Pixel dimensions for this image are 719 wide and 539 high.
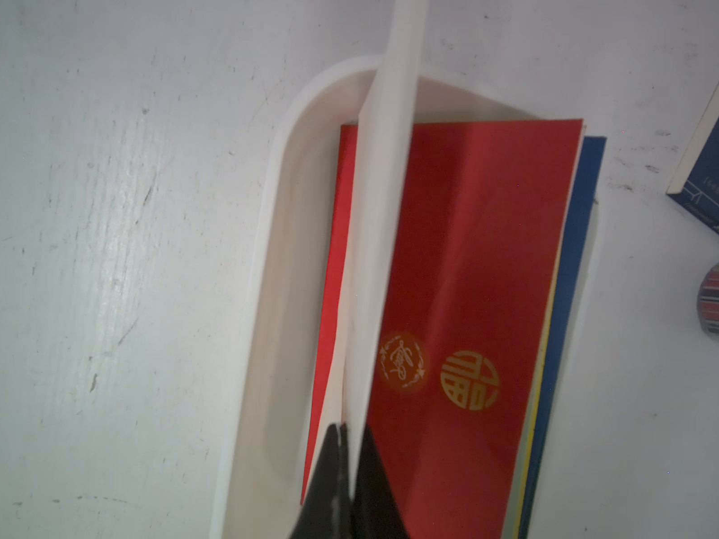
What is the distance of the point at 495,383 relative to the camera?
5.62 inches

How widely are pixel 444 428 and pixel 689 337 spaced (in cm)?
27.4

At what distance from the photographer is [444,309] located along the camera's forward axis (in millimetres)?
149

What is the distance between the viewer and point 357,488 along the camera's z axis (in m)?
0.070

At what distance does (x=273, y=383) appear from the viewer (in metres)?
0.190

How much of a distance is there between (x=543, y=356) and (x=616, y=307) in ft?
0.548

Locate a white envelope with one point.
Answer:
(379, 234)

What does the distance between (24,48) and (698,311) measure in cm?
49.4

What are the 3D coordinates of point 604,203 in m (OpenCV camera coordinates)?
(0.182, -0.046, 0.237)

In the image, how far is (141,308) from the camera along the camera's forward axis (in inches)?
6.54

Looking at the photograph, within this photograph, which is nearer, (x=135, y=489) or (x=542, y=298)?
(x=542, y=298)

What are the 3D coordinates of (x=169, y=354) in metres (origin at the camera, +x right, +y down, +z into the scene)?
(-0.113, 0.047, 0.173)

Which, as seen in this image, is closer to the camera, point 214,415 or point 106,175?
point 106,175

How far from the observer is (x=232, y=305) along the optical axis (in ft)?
0.585

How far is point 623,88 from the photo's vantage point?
22.9 cm

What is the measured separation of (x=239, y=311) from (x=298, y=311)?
36mm

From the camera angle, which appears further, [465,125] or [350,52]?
[350,52]

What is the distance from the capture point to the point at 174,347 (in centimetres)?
17.3
